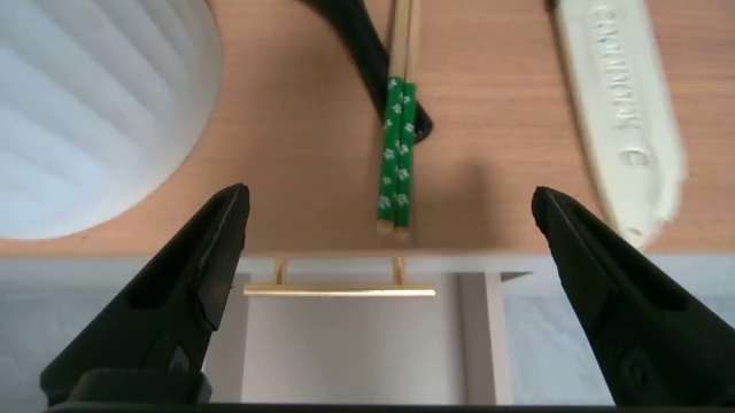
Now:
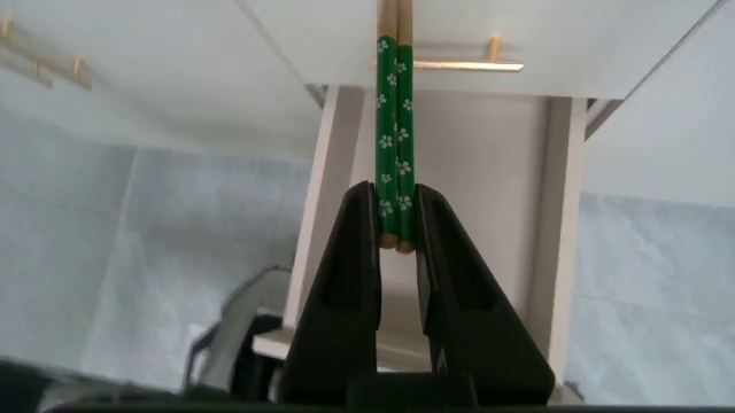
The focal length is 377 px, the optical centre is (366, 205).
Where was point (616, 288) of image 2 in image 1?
[551, 396]
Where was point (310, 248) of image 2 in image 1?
out of view
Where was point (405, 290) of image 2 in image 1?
out of view
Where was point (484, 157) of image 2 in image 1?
[402, 315]
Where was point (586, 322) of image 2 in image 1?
out of view
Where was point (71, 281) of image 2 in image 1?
out of view
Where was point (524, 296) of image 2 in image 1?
out of view
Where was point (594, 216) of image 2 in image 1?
[515, 318]
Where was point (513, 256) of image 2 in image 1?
out of view
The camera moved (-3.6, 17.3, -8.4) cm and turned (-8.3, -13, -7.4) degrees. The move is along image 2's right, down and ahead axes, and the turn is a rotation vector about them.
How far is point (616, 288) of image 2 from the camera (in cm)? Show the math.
Same point in image 1: (551, 396)
Lens distortion: small
Without the rotation = (551, 396) rotated by (8.3, 13, 7.4) degrees = (627, 382)
Parallax in y = 382 - 288 = 94 px
Pixels from centre = 382 - 205 = 177 px
Depth = (focal length · move down - pixels from centre · move ahead) / parallax = (377 · 17.3 - 177 · (-8.4)) / 94 = (6522.1 - (-1486.8)) / 94 = 8008.9 / 94 = 85.2 cm
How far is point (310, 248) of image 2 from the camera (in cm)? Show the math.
Same point in image 1: out of view, so can't triangulate
Depth by eye ≈ 52.7 cm
